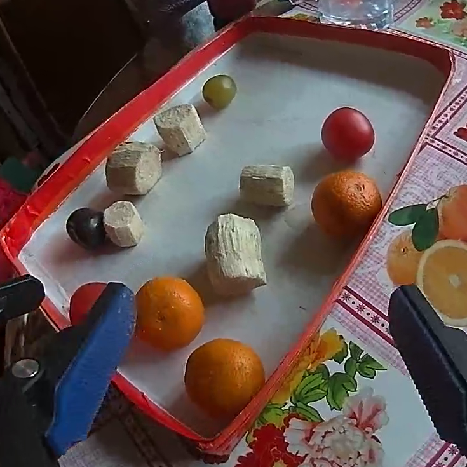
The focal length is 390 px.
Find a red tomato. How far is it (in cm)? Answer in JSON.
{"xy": [346, 134], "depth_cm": 23.1}
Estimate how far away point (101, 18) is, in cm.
102.3
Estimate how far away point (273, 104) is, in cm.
30.1
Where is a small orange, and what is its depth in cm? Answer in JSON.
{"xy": [346, 200], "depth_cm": 18.8}
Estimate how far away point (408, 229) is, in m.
0.20
